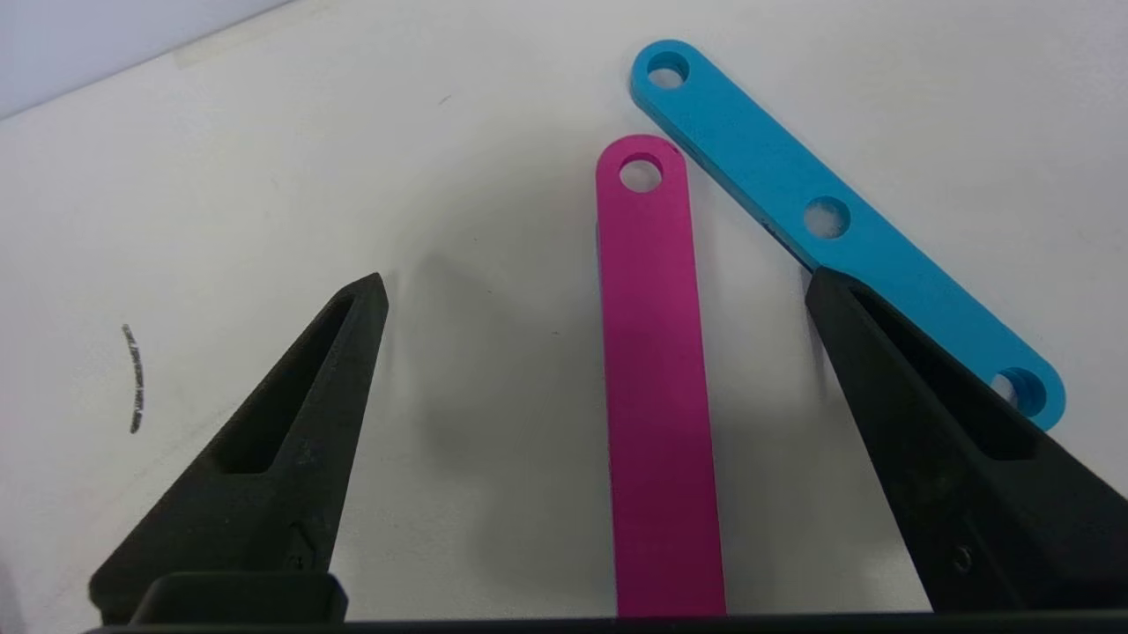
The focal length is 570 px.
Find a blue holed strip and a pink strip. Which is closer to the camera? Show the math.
Blue holed strip: pixel (715, 121), depth ≈ 13.6 cm
Pink strip: pixel (664, 490), depth ≈ 11.2 cm
Comparison: 11.2 < 13.6
Closer: pink strip
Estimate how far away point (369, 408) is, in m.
0.13
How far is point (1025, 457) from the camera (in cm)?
7.6
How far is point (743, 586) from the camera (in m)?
0.12
